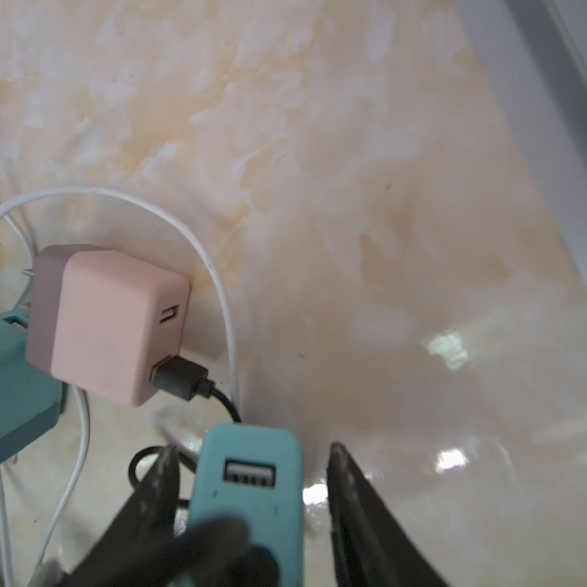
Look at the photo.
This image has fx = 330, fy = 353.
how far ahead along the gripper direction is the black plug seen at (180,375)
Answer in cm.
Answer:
2.0 centimetres
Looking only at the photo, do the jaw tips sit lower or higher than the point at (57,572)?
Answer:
Higher
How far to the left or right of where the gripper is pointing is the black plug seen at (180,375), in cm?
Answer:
Left 2.4 centimetres
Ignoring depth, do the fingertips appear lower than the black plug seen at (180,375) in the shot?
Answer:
Yes
